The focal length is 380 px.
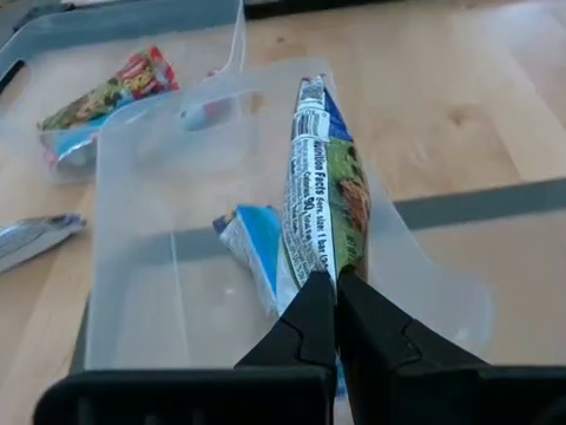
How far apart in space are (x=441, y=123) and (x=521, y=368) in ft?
1.004

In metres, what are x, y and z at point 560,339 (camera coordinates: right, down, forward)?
(0.144, 0.066, 0.191)

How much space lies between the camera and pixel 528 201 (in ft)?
0.812

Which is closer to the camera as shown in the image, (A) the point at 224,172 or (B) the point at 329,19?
(A) the point at 224,172

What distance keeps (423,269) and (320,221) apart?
0.454 ft

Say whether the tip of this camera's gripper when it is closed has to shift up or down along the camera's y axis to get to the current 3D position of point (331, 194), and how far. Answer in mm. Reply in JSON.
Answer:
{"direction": "up", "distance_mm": 26}

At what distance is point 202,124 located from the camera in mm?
343

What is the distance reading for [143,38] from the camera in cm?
48.5

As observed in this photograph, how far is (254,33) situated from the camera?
45.8cm

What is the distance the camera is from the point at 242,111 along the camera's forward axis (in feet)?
1.184

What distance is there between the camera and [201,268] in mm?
253

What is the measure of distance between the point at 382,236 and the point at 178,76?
290mm

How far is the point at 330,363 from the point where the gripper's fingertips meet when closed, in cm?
4.9

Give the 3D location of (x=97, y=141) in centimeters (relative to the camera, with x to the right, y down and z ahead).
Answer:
(-15.0, -5.8, 31.2)

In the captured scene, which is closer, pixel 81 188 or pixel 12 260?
pixel 12 260

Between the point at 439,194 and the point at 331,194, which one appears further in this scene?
the point at 439,194

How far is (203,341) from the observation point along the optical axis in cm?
21.9

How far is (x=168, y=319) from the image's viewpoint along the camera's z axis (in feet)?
0.763

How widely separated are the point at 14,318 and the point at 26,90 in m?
0.308

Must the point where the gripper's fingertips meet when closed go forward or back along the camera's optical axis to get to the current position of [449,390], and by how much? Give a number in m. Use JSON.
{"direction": "back", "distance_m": 0.067}

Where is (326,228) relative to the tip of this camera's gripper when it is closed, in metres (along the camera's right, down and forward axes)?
(0.000, -0.016, 0.005)

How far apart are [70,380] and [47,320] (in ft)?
0.821

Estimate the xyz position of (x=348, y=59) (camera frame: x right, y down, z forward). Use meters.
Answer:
(0.067, -0.156, 0.390)

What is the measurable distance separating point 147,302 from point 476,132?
27.1 cm

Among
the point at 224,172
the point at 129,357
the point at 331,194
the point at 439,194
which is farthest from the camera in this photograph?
the point at 224,172

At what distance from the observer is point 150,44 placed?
0.472 meters

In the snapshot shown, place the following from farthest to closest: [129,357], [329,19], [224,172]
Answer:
1. [329,19]
2. [224,172]
3. [129,357]
